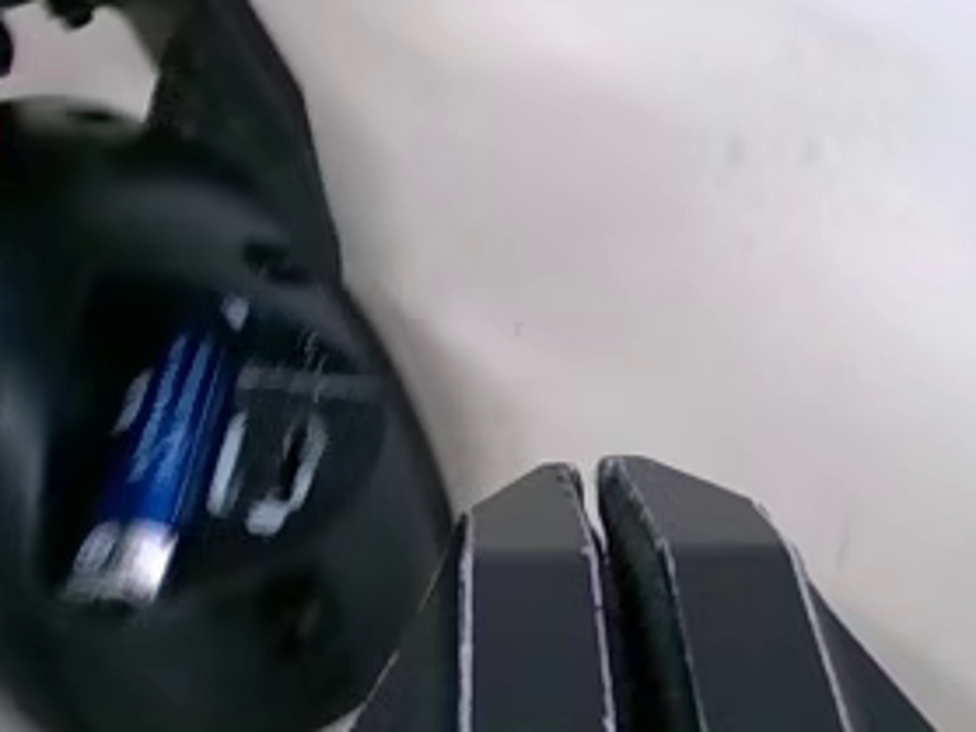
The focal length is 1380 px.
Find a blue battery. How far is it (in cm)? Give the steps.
Location: (166, 432)
Edges: (110, 434), (206, 467)
Span in pixels = sqrt((206 - 110)**2 + (467 - 434)**2) = 102 px
Real span ~ 1.1 cm
Distance = focal length * real span / span in pixels = 1380 * 1.1 / 102 = 14.9 cm
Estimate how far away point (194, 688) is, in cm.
14.6
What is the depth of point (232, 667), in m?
0.146
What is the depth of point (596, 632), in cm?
7.2
